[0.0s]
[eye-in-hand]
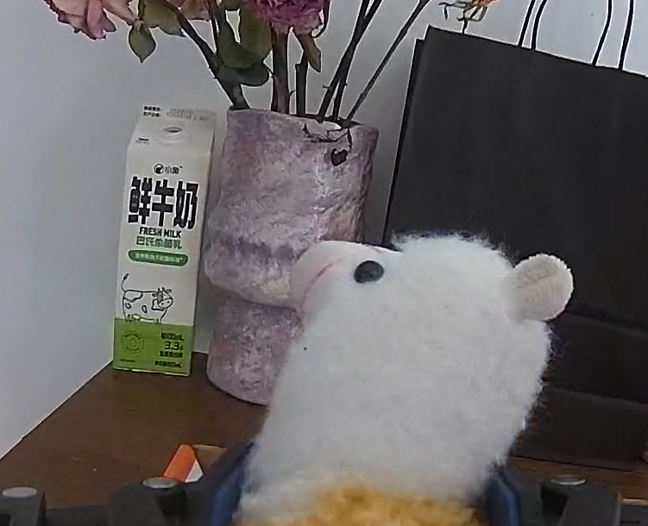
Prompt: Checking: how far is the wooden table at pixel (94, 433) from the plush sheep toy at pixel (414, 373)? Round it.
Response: 39 cm

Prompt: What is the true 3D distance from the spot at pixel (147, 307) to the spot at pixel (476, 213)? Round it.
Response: 29 cm

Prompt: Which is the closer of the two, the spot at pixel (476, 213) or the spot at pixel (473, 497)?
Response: the spot at pixel (473, 497)

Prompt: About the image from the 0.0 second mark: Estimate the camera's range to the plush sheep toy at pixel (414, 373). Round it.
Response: 12 cm

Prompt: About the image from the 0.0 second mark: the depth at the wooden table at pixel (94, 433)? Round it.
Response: 45 cm

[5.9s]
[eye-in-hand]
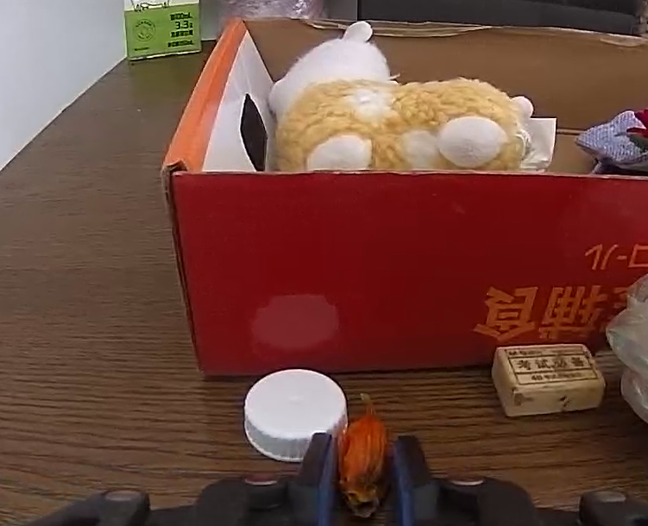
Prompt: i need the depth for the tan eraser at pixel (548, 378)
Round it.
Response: 18 cm

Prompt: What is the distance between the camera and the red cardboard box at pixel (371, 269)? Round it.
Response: 18 cm

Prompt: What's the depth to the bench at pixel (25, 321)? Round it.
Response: 23 cm

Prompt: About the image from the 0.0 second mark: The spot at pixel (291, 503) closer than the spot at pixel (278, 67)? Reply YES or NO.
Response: YES

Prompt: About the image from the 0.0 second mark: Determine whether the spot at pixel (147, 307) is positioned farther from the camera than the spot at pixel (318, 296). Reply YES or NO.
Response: YES

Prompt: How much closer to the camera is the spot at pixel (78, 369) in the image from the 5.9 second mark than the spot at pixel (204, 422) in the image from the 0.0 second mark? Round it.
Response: 28 cm

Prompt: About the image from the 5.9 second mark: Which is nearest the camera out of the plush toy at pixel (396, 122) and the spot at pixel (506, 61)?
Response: the plush toy at pixel (396, 122)

